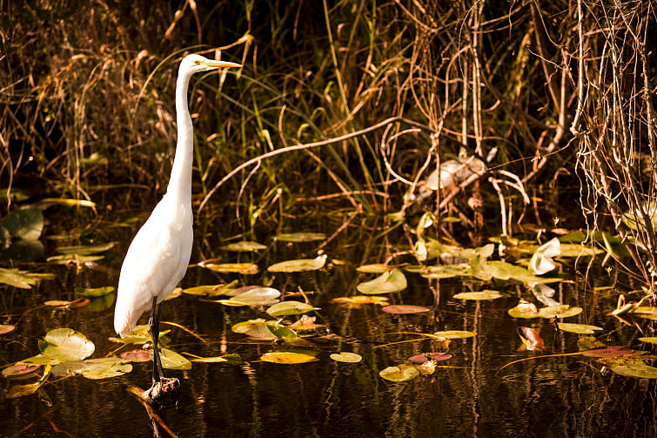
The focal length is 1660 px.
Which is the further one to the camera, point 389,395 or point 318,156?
point 318,156

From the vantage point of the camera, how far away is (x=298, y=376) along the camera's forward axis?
5094mm

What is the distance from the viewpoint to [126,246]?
8.43 meters

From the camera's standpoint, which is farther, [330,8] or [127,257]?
[330,8]

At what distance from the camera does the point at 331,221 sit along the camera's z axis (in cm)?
948

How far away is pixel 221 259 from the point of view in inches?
310

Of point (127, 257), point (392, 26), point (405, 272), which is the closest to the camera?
point (127, 257)

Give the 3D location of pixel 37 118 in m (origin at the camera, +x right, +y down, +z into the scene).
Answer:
(-2.28, -0.79, 13.05)

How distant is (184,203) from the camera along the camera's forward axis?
5.05 meters

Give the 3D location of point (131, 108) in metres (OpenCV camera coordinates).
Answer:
(-1.20, -0.67, 10.15)

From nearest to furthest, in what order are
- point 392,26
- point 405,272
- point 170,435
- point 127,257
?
point 170,435 < point 127,257 < point 405,272 < point 392,26

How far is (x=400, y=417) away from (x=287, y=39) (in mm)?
8548

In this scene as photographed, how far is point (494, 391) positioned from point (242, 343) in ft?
3.96

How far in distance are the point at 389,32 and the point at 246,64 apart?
923 millimetres

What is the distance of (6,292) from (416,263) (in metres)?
1.88

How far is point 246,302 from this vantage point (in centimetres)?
636

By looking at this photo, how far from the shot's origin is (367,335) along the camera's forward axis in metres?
5.82

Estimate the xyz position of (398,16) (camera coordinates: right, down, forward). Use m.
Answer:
(0.41, -1.20, 9.88)

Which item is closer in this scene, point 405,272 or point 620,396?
point 620,396

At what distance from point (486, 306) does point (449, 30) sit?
8.53 feet

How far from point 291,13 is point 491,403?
790cm

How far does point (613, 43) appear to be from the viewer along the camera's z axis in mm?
5117

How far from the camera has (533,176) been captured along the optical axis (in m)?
8.55
